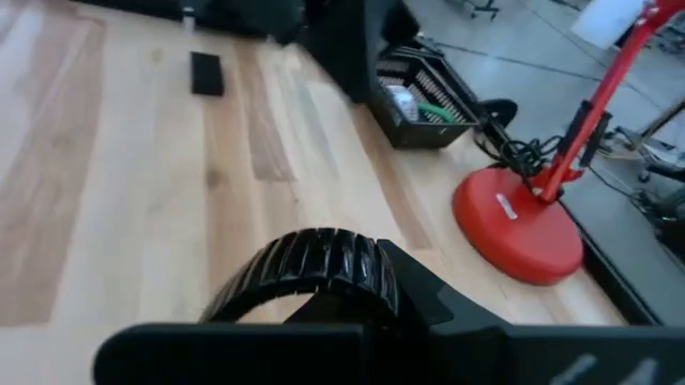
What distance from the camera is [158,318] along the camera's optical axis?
0.724 ft

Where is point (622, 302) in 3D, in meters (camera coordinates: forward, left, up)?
(0.364, -0.294, -0.113)

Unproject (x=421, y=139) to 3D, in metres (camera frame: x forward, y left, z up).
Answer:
(0.422, -0.094, 0.067)

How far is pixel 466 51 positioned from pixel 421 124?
3.567m

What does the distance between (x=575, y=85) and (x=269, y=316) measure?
4716 mm

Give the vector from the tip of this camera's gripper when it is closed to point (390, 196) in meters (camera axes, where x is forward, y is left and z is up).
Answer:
(0.260, -0.039, 0.017)

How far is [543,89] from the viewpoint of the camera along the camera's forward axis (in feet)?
11.411

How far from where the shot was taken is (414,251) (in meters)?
0.329

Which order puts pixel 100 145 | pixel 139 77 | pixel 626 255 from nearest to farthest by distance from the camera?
pixel 100 145 < pixel 139 77 < pixel 626 255

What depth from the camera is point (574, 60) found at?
4.539 meters

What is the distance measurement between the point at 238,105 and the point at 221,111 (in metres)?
0.024

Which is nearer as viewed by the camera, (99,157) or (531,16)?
(99,157)

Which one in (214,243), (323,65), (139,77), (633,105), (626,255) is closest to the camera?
(323,65)

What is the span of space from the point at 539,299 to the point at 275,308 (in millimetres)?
258

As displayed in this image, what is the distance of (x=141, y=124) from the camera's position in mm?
323

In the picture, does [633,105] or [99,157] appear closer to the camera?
[99,157]

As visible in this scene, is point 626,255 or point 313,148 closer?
point 313,148

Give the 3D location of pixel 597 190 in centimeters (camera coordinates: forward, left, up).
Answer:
(239.9, -176.7, 3.1)

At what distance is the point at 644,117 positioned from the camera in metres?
3.444

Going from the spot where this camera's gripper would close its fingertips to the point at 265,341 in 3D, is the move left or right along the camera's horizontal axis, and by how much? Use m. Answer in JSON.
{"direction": "left", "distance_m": 0.018}

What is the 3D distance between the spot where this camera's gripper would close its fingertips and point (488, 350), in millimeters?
70

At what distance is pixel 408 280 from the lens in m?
0.076

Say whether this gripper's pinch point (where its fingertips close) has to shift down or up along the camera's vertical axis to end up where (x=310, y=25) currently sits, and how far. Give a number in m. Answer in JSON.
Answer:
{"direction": "up", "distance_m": 0.108}

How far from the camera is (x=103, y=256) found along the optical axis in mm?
234

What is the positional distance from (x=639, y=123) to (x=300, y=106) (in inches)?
163.55

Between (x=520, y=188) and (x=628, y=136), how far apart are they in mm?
3624

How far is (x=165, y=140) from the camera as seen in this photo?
0.320 m
